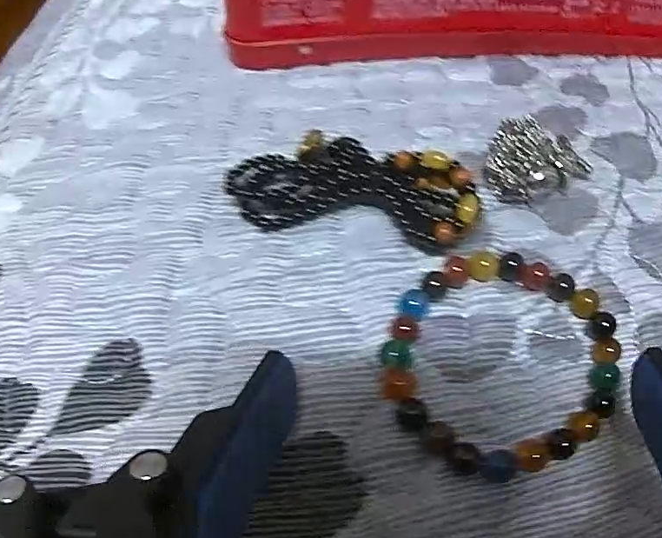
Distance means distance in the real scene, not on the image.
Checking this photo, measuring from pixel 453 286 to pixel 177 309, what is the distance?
0.076 m

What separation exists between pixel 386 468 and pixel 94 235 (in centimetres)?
11.2

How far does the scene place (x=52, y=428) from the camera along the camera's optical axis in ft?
0.406

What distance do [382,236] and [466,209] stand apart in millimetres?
27

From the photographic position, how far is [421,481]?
113mm

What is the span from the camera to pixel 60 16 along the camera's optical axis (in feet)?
0.831

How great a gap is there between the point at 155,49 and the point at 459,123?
0.143 meters

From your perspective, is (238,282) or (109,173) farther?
(109,173)

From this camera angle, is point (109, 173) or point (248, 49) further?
point (248, 49)

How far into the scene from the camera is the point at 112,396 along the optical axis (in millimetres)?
129

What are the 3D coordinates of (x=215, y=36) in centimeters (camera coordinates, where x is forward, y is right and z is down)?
(22.6, -5.7, -10.3)

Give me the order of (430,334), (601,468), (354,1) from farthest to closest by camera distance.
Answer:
(354,1)
(430,334)
(601,468)

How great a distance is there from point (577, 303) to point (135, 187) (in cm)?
14.3

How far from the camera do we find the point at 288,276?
0.484 feet

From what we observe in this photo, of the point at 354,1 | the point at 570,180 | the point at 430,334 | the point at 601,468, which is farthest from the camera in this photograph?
the point at 354,1

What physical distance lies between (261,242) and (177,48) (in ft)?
0.403

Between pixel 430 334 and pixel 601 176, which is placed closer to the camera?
pixel 430 334

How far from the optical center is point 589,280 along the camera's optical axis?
14.0 centimetres

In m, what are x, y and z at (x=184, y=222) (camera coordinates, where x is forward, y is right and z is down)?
(0.161, -0.046, -0.013)

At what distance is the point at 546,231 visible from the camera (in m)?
0.152

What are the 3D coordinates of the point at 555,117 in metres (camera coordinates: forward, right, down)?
(0.183, 0.084, -0.057)

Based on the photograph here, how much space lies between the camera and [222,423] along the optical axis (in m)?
0.093

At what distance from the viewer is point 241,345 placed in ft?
0.447
